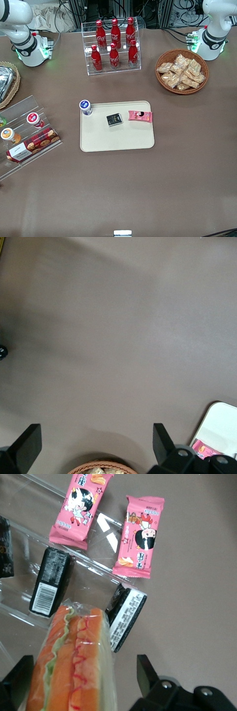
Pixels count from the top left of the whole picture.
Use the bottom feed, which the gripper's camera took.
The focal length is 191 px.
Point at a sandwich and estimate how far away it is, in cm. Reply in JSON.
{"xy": [74, 664], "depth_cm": 13.1}
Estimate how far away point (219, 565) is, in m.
0.35
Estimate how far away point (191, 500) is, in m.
0.33
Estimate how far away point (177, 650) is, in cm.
36.7
